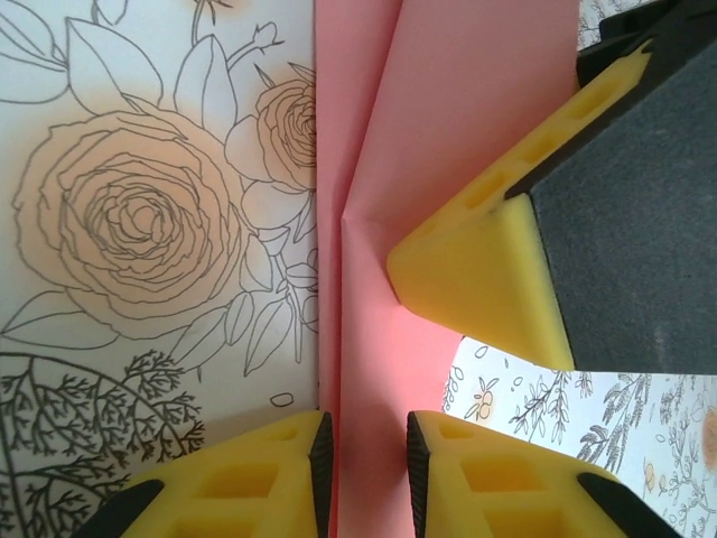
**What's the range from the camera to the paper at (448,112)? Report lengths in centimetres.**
11.1cm, roughly.

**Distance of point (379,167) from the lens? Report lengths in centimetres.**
I'd say 10.6cm.

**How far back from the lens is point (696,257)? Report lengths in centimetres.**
Maybe 7.0cm.

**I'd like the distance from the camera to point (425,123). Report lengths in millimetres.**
Estimated at 110mm.

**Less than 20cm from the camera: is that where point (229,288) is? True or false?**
true

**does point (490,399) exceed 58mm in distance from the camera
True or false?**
true

